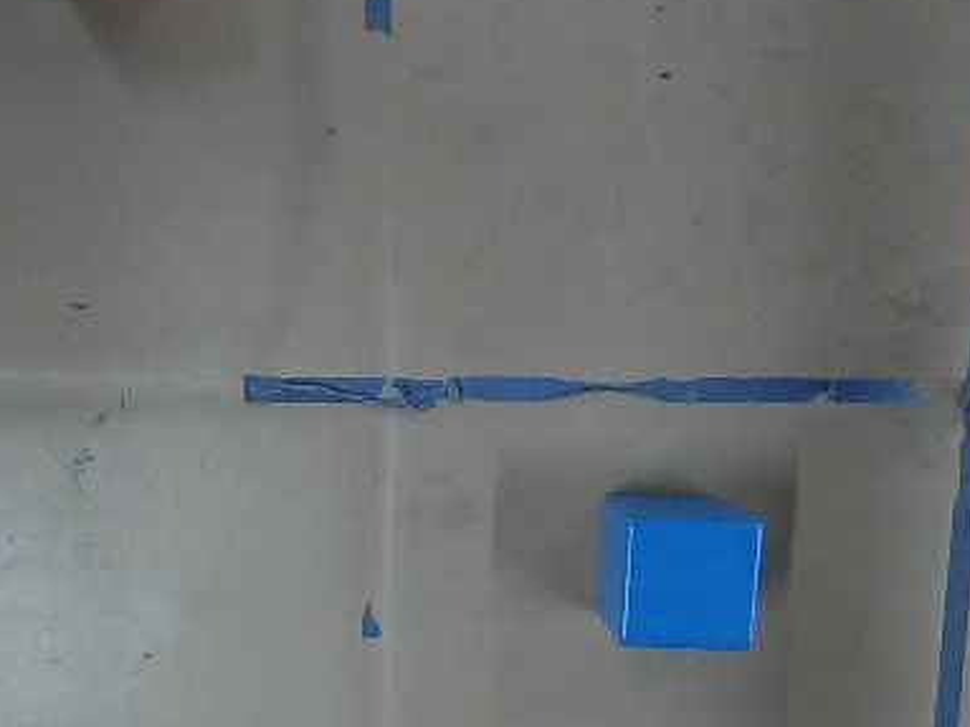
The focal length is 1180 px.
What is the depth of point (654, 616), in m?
0.42
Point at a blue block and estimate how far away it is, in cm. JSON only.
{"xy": [677, 588], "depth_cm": 42.3}
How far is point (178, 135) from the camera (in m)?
0.45
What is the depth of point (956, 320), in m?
0.46
